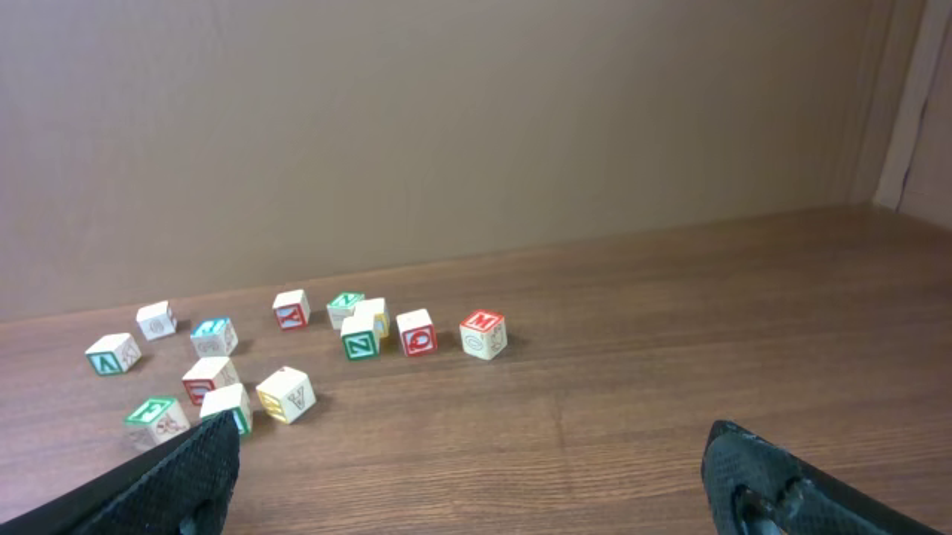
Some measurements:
If the bee-and-Y cube at [113, 354] were pushed directly away from the animal cube at [286, 391], would it move to the left or right in the image? Format: JSON -> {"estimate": "left"}
In this photo, which edge of the animal cube at [286, 391] faces toward the bee-and-Y cube at [113, 354]: left or right? Format: JSON -> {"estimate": "left"}
